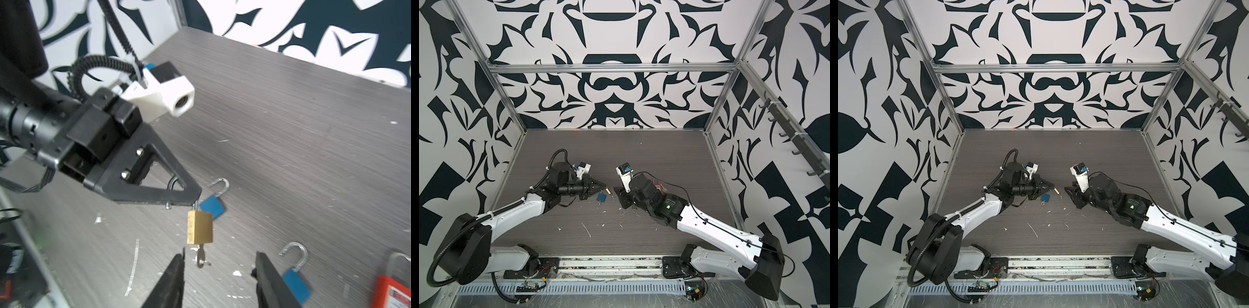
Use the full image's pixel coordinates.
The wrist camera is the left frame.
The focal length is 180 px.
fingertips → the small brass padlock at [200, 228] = 70 millimetres
